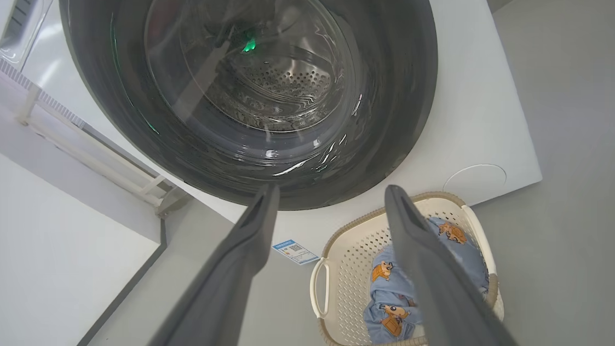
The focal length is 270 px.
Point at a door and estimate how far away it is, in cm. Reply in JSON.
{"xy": [411, 61], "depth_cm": 30.6}
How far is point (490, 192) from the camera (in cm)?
50.9
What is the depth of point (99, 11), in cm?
31.1
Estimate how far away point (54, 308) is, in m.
1.440
